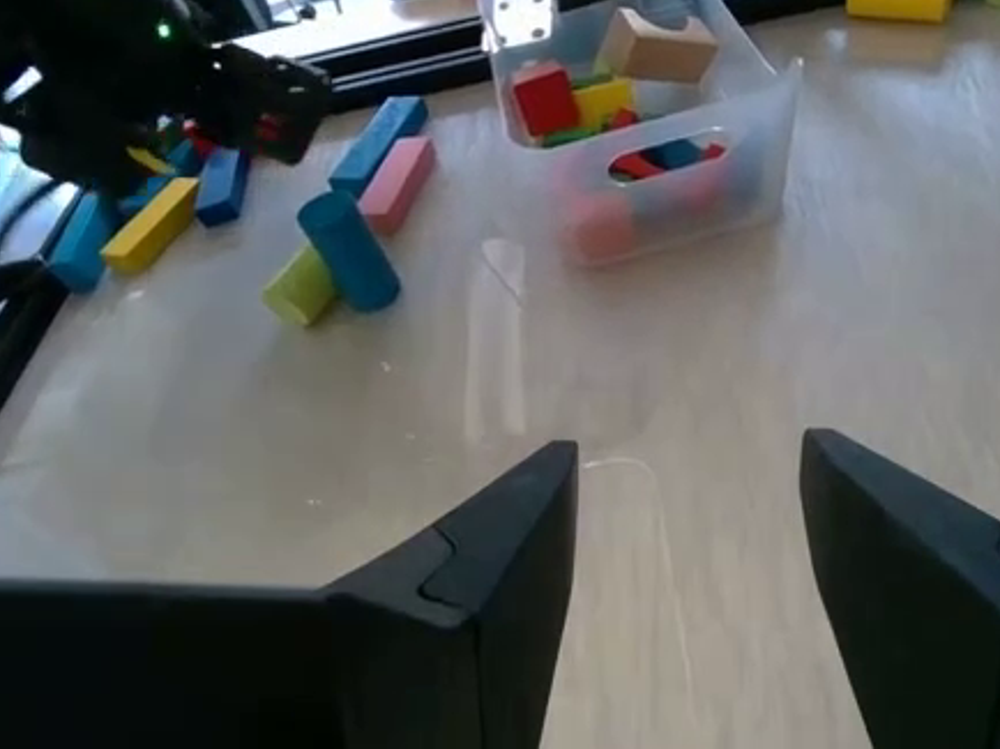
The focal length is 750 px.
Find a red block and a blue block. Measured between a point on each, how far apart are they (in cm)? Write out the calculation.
Red block: at (388, 199), depth ~ 44.0 cm
Blue block: at (367, 284), depth ~ 38.9 cm
Offset in the image plane ~ 5.4 cm
Depth offset = 44.0 - 38.9 = 5.1 cm
Distance = sqrt(offset in the image plane**2 + depth offset**2) = sqrt(5.4**2 + 5.1**2) = 7.4 cm
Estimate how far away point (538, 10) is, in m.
0.498
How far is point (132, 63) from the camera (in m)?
0.338
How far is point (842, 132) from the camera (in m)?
0.424
